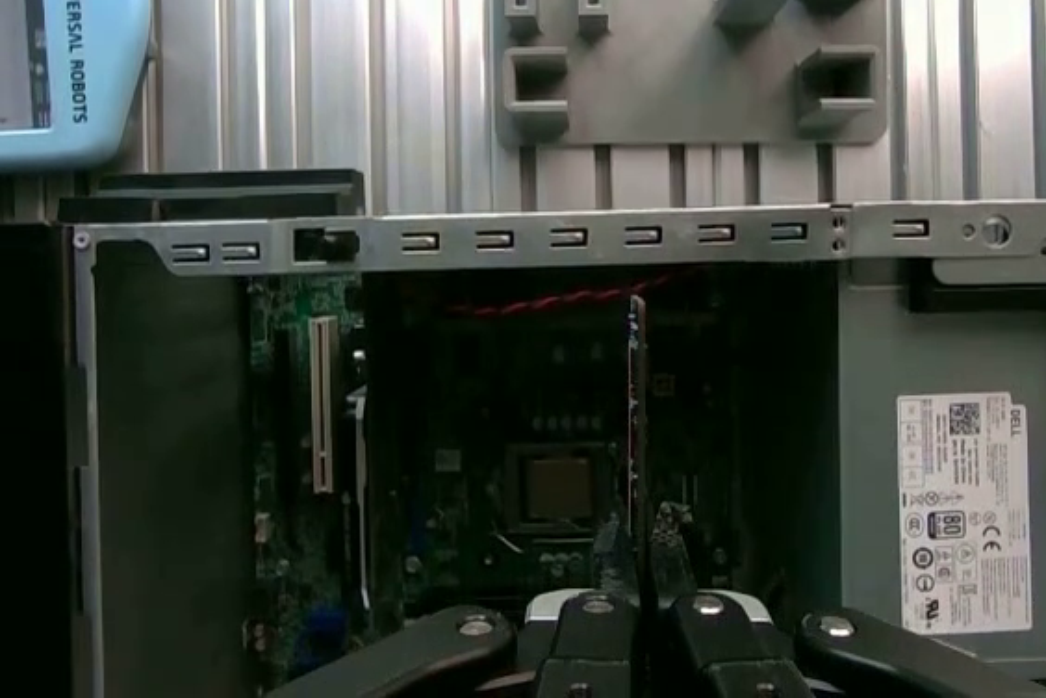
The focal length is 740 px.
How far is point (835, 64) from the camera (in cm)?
35.9
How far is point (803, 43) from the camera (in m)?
0.386
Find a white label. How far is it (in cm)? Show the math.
Location: (961, 442)
Edge pixels: (961, 394), (967, 631)
Apparent size = sqrt((967 - 961)**2 + (631 - 394)**2) = 237 px
Real size ~ 7.7 cm
Depth = focal length * real size / apparent size = 740 * 7.7 / 237 = 24.0 cm
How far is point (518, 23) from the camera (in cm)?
36.6
